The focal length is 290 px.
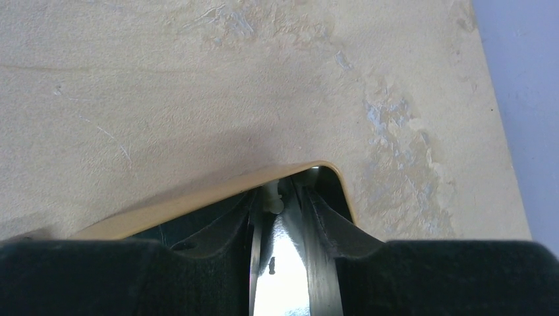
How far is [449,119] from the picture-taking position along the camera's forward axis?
0.236 m

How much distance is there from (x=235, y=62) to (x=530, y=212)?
13.89 inches

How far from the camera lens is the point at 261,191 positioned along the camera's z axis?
14.5 cm

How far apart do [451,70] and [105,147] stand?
259mm

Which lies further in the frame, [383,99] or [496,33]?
[496,33]

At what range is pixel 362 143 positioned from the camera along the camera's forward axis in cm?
19.3

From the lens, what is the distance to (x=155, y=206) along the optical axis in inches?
5.25

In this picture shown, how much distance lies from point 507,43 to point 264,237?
31.6 centimetres

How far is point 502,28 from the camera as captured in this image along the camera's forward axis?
287 millimetres

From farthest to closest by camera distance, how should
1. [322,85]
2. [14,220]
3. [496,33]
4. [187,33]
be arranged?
[496,33], [322,85], [187,33], [14,220]

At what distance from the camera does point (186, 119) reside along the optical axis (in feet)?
0.472

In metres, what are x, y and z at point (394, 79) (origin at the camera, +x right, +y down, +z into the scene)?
(0.081, -0.061, 0.210)

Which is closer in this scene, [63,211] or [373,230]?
[63,211]

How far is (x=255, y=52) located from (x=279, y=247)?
11.1 cm

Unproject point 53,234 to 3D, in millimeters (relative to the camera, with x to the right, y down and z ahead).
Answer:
(-96, 30, 117)

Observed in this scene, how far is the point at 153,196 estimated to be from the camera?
5.31 inches

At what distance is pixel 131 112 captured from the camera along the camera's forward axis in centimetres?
13.3
